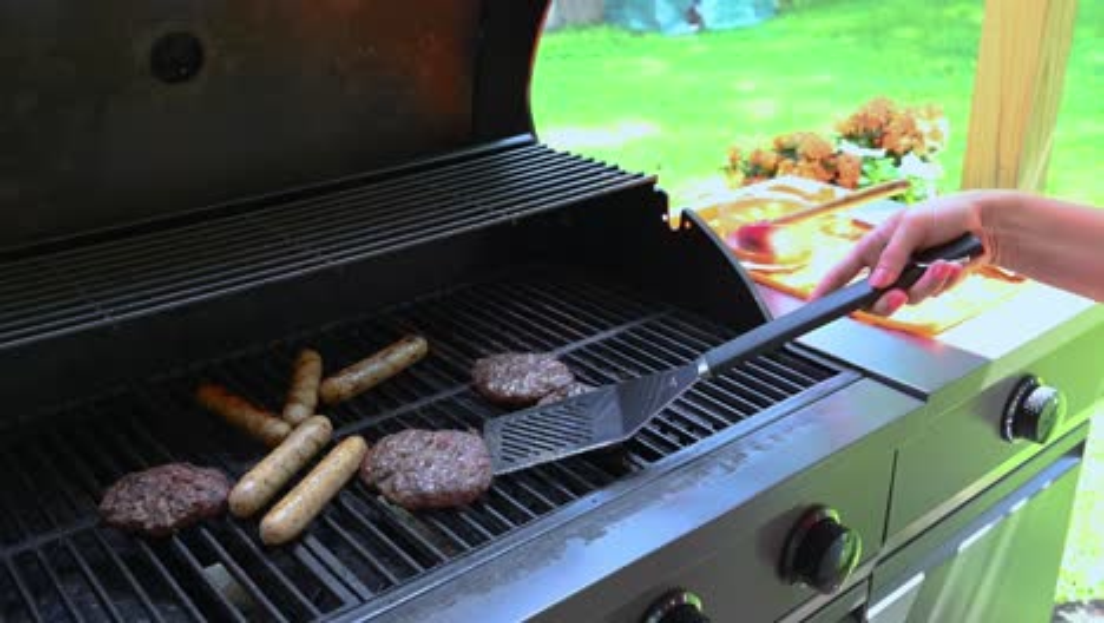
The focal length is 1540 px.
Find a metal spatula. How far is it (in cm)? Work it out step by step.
Location: (668, 385)
Edge pixels: (494, 461), (980, 244)
Apparent size = √((980 - 494)² + (461 - 244)²) = 532 px
Actual size ≈ 40.0 cm
Depth = focal length · actual size / apparent size = 1540 · 40.0 / 532 = 115.8 cm
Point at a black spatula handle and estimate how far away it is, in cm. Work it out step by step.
Location: (831, 307)
Edge pixels: (704, 371), (980, 241)
Apparent size = √((980 - 704)² + (371 - 241)²) = 305 px
Actual size ≈ 23.1 cm
Depth = focal length · actual size / apparent size = 1540 · 23.1 / 305 = 116.6 cm
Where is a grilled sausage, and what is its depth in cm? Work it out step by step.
Location: (312, 492)
Edge pixels: (265, 543), (362, 437)
Apparent size = √((362 - 265)² + (543 - 437)²) = 144 px
Actual size ≈ 10.2 cm
Depth = focal length · actual size / apparent size = 1540 · 10.2 / 144 = 109.1 cm
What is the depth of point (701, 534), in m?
1.036
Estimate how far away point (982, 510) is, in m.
1.361
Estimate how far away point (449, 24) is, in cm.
140.9
